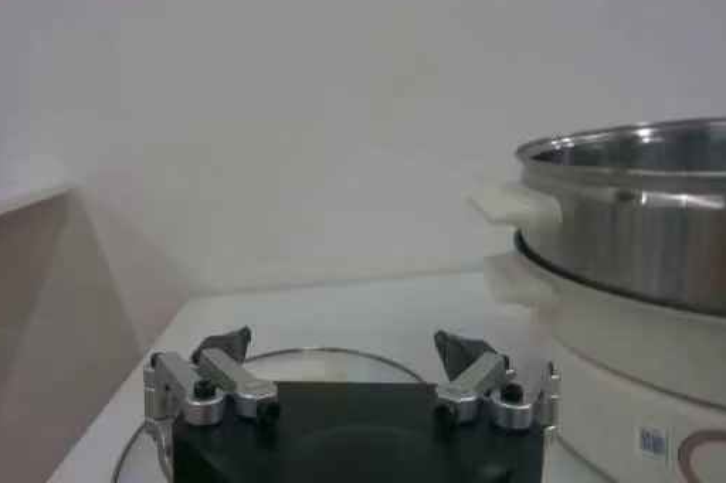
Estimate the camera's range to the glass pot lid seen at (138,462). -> About 402 millimeters.
